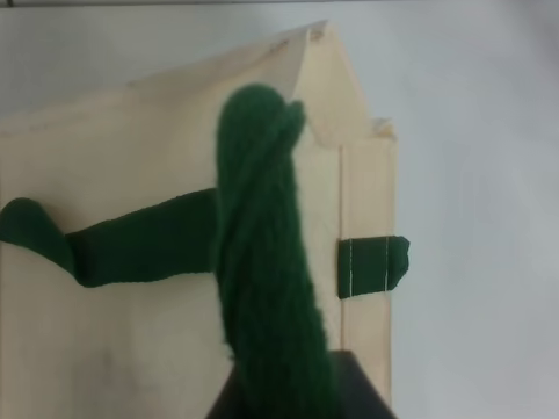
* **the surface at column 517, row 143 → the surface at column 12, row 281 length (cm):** 37
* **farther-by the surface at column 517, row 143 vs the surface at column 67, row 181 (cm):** 9
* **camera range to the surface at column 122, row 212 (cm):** 43
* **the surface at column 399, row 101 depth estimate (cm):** 52
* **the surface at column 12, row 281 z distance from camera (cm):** 44
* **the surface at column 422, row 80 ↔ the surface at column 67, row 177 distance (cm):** 27
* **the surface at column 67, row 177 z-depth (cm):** 44
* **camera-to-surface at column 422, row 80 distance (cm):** 53
